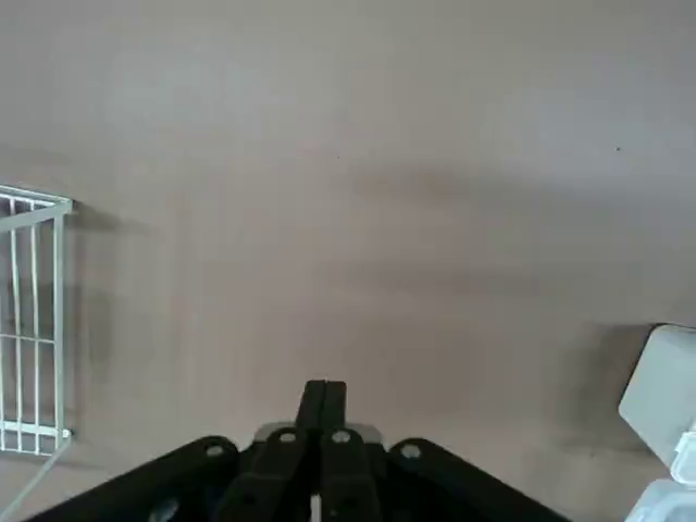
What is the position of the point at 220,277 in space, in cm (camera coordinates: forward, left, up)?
(47.4, 14.5, -1.2)

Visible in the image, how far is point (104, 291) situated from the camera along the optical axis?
475 millimetres

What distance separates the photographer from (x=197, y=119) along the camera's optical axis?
42.3cm

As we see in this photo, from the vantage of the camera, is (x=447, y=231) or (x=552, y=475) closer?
(x=447, y=231)

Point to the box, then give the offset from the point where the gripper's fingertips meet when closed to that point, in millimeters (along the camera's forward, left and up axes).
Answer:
(666, 392), offset (310, -360, -89)

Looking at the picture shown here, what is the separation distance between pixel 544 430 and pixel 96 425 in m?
0.58

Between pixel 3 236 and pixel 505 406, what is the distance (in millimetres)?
613

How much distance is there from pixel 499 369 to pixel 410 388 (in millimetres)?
113

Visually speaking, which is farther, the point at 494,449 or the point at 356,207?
the point at 494,449

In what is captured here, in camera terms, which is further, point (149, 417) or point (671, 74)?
point (149, 417)

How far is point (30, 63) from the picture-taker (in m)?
0.40

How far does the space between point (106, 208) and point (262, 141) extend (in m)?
0.18

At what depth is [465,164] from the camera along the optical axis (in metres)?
0.44

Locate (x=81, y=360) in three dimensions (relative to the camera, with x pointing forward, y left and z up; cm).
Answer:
(49.9, 32.1, -11.2)

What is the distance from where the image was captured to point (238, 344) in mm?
499

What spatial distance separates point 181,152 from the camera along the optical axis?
432 millimetres

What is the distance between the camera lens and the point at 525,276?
0.48m

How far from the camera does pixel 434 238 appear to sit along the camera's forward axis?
18.41 inches
